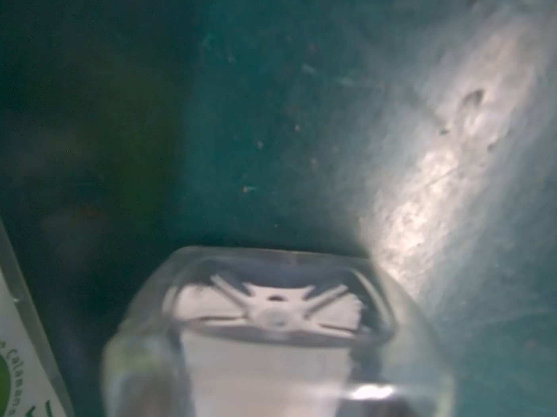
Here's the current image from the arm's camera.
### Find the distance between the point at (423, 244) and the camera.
~0.080 meters

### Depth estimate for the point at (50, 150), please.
~0.077 meters

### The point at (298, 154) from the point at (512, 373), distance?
~0.100 meters

